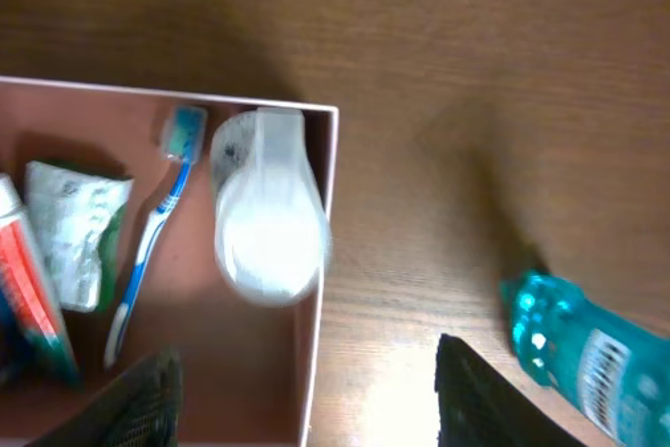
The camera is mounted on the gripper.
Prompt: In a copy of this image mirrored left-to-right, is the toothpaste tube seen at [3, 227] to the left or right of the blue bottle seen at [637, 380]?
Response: Right

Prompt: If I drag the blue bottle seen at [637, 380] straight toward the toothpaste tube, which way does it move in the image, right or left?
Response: Left

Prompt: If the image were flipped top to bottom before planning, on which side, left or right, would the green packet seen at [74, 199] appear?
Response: Left

